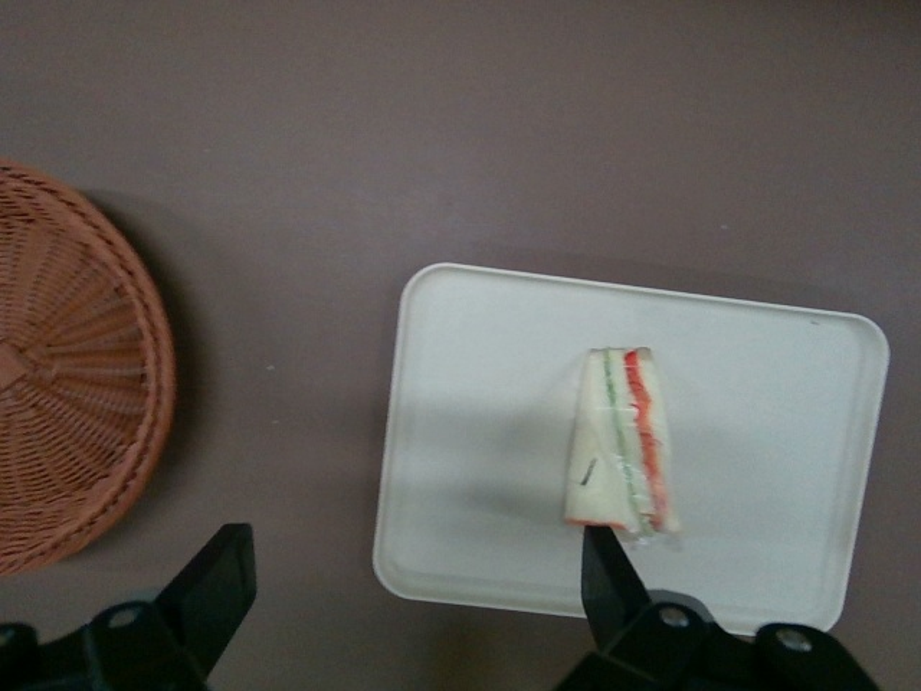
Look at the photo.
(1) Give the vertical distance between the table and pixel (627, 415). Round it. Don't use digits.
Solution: four centimetres
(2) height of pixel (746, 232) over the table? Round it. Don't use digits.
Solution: zero centimetres
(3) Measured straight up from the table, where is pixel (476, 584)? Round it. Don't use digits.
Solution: zero centimetres
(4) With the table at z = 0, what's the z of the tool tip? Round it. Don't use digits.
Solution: twenty-eight centimetres
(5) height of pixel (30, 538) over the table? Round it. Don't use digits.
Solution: four centimetres
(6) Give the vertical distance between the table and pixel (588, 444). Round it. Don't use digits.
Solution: two centimetres
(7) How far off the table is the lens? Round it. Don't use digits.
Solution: forty-four centimetres
